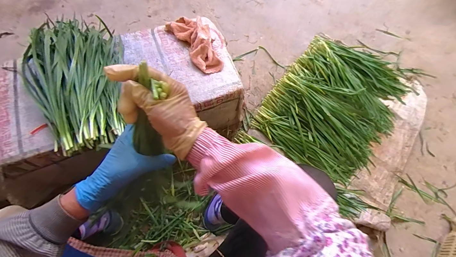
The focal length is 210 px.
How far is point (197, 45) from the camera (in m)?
0.649
